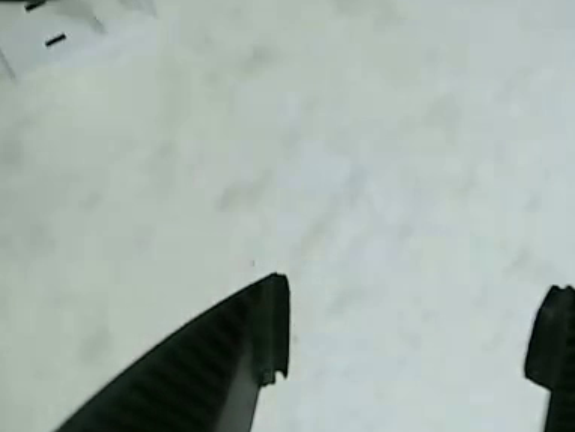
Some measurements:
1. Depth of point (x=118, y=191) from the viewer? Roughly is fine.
Close to 25 cm.
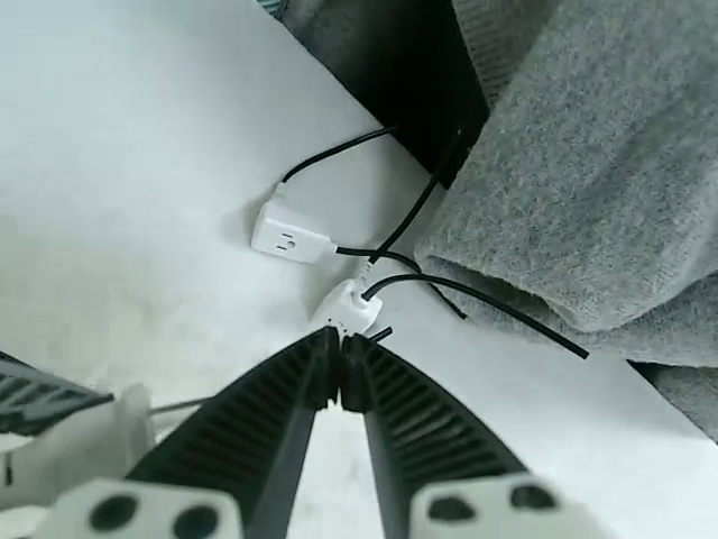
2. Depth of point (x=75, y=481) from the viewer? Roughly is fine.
Close to 10 cm.
